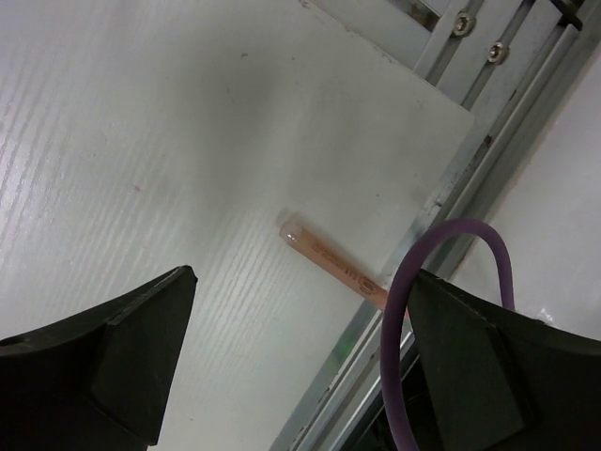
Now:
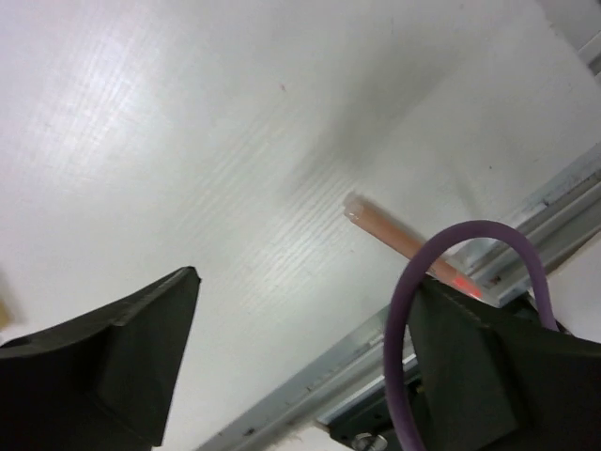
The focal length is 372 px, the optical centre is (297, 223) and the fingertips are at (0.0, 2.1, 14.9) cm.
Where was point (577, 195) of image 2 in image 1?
[463, 187]
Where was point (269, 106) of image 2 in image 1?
[127, 211]
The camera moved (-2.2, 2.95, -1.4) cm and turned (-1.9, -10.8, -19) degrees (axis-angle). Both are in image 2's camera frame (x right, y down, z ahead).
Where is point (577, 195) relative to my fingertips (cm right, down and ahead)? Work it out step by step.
Match in image 1: (463, 187)
Lens distortion: small
Corrected for the turn = (463, 187) rotated by (1.9, 10.8, 19) degrees = (560, 245)
Parallax in y = 245 - 195 = 50 px
Pixels from centre = 245 - 223 = 22 px
Depth = (focal length * move down - pixels from centre * move ahead) / parallax = (372 * 2.95 - 22 * (-1.4)) / 50 = (1097.4 - (-30.8)) / 50 = 1128.2 / 50 = 22.6 cm
Right of the camera ≈ 17.4 cm
Down from the camera ≈ -1.7 cm
Offset = (right, down, depth) - fingertips = (17.4, -1.7, 22.6) - (0.0, 2.1, 14.9) = (17.4, -3.8, 7.7) cm
Would closing now pinch that exact spot? no
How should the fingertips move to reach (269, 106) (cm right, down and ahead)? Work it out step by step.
Match in image 1: (127, 211)
Lens distortion: small
Corrected for the turn = (127, 211) rotated by (1.9, 10.8, 19) degrees = (218, 159)
Parallax in y = 159 - 106 = 53 px
Pixels from centre = 159 - 223 = -64 px
Depth = (focal length * move down - pixels from centre * move ahead) / parallax = (372 * 2.95 - (-64) * (-1.4)) / 53 = (1097.4 - 89.6) / 53 = 1007.8 / 53 = 19.0 cm
Right of the camera = (x - centre x) * depth / focal length = (269 - 297) * 19.0 / 372 = -1.4 cm
Down from the camera = (y - centre y) * depth / focal length = (106 - 223) * 19.0 / 372 = -6.0 cm
Offset = (right, down, depth) - fingertips = (-1.4, -6.0, 19.0) - (0.0, 2.1, 14.9) = (-1.4, -8.1, 4.1) cm
Would closing now pinch that exact spot? no
